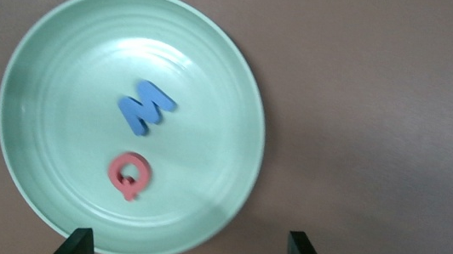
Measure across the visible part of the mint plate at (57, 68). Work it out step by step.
True span ≈ 19.9 cm
Edges: (9, 63), (254, 183)
Span in the image = √((254 - 9)² + (183 - 63)²) = 273 px
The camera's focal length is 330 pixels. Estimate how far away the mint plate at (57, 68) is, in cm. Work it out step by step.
Distance from the camera = focal length · true span / span in the image = 330 · 19.9 / 273 = 24.1 cm
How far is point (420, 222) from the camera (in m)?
0.25
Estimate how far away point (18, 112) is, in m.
0.25
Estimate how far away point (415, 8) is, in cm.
23.3
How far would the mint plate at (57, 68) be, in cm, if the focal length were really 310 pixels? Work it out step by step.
Distance from the camera = focal length · true span / span in the image = 310 · 19.9 / 273 = 22.6 cm
